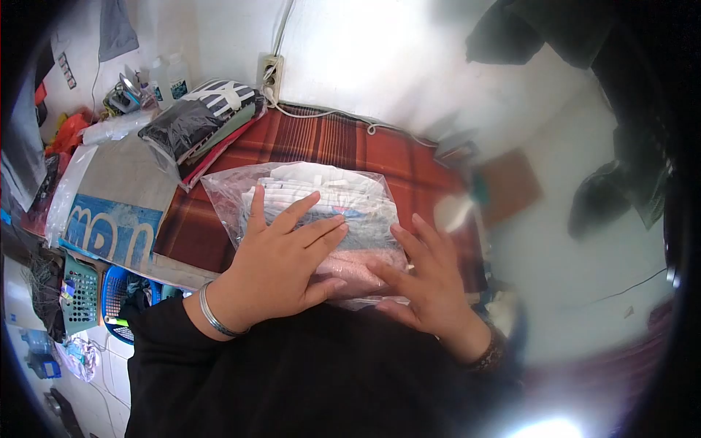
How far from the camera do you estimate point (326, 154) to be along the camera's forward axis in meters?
0.671

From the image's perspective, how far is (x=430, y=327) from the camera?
0.775ft

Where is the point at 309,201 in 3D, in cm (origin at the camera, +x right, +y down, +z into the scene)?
(-3.2, -3.1, 25.1)

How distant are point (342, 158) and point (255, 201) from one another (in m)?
0.507

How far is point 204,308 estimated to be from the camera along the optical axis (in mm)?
191

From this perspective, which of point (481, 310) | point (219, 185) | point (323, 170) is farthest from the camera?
point (481, 310)

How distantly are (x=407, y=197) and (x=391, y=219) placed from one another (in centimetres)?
43.6

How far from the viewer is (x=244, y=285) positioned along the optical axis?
0.657 feet

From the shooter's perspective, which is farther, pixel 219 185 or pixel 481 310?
pixel 481 310

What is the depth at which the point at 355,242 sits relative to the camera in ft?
0.897

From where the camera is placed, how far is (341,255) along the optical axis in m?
0.264

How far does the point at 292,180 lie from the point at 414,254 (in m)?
0.190

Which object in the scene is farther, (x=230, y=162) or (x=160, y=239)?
(x=230, y=162)

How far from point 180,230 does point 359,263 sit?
48.3 cm

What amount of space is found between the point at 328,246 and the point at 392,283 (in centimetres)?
8.3

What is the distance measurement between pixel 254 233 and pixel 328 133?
0.584m

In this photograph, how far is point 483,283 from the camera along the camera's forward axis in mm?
636

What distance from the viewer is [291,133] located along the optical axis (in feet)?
2.200

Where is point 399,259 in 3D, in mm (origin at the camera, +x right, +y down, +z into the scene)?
(76, 38, 268)

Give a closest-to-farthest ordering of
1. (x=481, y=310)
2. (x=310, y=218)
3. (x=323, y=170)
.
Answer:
(x=310, y=218) → (x=323, y=170) → (x=481, y=310)

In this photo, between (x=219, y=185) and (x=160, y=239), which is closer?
(x=219, y=185)

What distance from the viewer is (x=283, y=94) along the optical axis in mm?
695

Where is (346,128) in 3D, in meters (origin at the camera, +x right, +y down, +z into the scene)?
(0.030, -0.351, 0.734)
